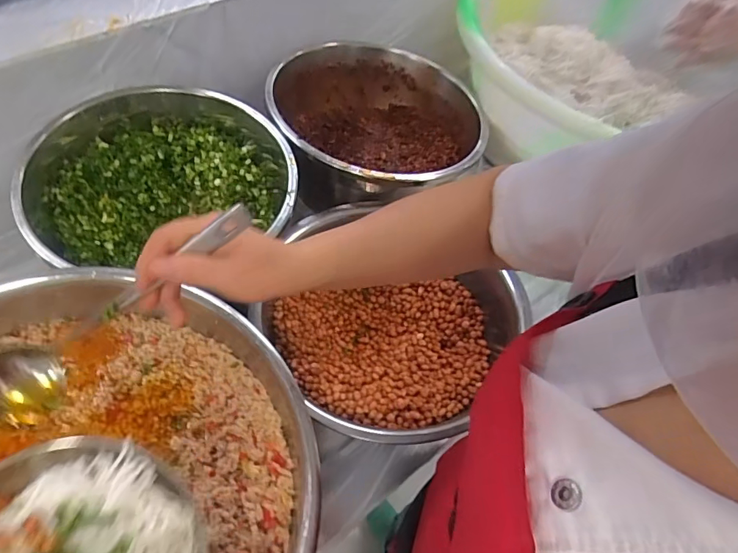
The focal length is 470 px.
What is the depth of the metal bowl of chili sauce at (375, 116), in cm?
80.2
